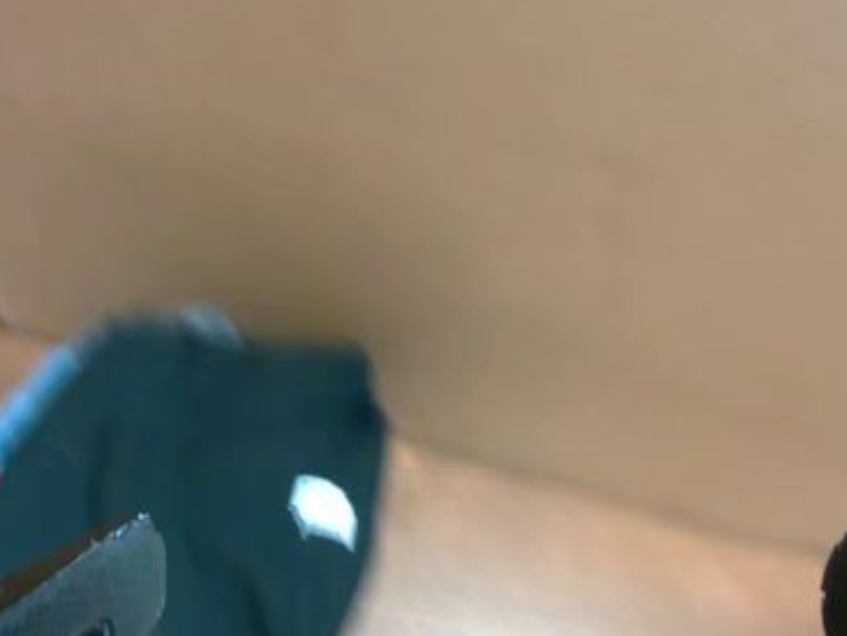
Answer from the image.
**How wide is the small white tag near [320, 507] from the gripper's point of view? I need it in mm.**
43

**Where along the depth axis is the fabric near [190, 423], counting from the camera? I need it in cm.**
45.1

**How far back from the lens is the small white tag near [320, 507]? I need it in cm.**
43.8

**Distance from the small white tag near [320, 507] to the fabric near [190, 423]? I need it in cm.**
10.1

